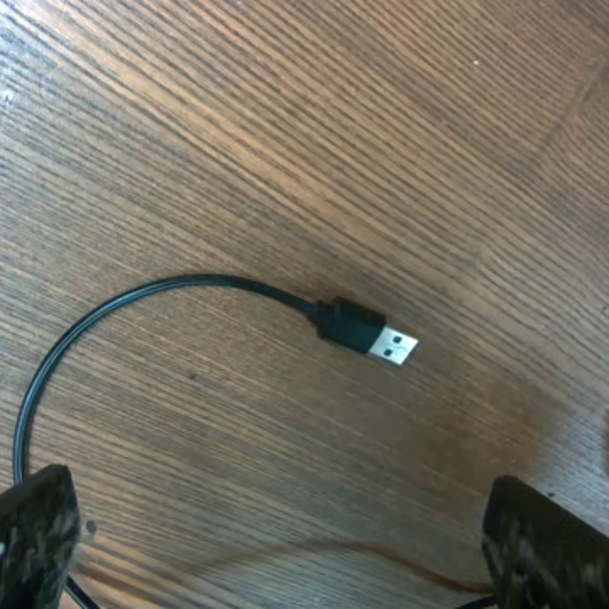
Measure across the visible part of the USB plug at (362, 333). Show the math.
Physical size: about 1.4 cm
Edges: (356, 351), (371, 309)
Size in the image = sqrt((371 - 356)^2 + (351 - 309)^2) = 45 px
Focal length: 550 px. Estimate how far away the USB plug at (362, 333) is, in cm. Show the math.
Distance = focal length * physical size / size in the image = 550 * 1.4 / 45 = 17.1 cm
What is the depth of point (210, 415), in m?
0.177
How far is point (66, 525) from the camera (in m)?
0.092
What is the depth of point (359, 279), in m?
0.178
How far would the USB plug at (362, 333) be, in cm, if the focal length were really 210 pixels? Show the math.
Distance = focal length * physical size / size in the image = 210 * 1.4 / 45 = 6.5 cm
